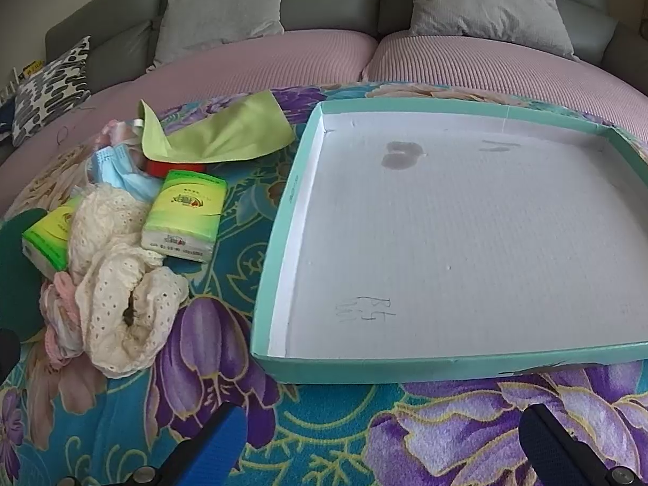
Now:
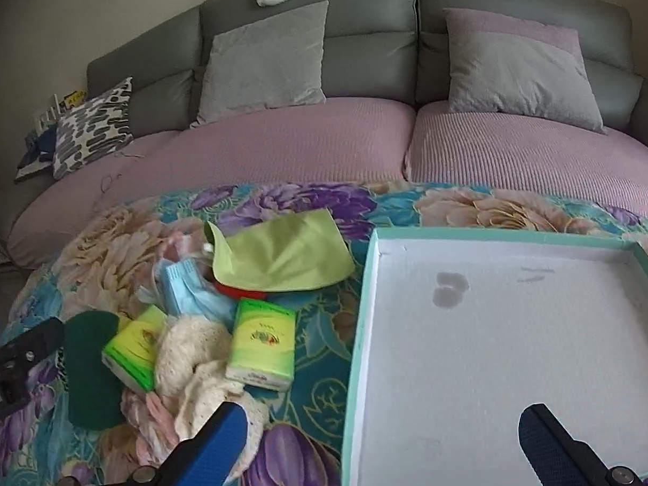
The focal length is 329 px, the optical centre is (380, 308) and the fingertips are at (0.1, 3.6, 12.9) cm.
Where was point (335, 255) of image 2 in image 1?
[275, 129]
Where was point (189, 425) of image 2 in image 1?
[91, 293]
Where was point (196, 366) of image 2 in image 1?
[111, 237]
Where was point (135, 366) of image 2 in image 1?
[51, 247]
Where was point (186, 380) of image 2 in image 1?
[97, 251]
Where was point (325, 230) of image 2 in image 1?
[267, 109]
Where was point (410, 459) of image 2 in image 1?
[353, 318]
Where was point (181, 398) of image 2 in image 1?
[88, 268]
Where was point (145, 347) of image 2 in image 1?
[64, 228]
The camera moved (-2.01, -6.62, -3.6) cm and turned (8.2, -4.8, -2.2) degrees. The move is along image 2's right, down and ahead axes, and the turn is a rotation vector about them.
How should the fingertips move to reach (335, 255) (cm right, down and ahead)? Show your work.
In image 1: (275, 129)
Lens distortion: too large to triangulate
Depth ≈ 29.2 cm
Right of the camera ≈ -4.0 cm
Down from the camera ≈ -4.9 cm
From the fingertips = (right, down, depth) - fingertips = (-4.0, -4.9, 29.2) - (0.1, 3.6, 12.9) = (-4.1, -8.5, 16.3) cm
Is that point where the fingertips would close? no
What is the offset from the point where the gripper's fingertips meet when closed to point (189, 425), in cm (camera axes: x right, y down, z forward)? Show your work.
In image 1: (91, 293)
Lens distortion: too large to triangulate
Depth ≈ 16.8 cm
Right of the camera ≈ -11.7 cm
Down from the camera ≈ 7.1 cm
From the fingertips = (right, down, depth) - fingertips = (-11.7, 7.1, 16.8) - (0.1, 3.6, 12.9) = (-11.8, 3.5, 3.9) cm
Is that point where the fingertips would close? no
